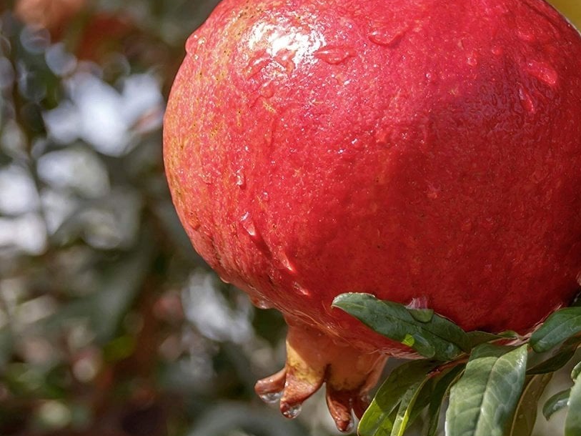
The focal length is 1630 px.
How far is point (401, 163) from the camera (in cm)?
31.3
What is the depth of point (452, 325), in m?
0.319
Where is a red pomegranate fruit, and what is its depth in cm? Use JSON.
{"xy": [389, 149], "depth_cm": 31.2}
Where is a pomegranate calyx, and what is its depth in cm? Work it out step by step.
Position in the image: (321, 369)
Endpoints: (259, 379), (376, 381)
Apparent span = sqrt((376 - 259)^2 + (381 - 379)^2) = 117 px
True span: about 2.6 cm
Distance from the camera = focal length * true span / apparent span = 1630 * 2.6 / 117 = 36.2 cm
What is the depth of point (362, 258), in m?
0.315
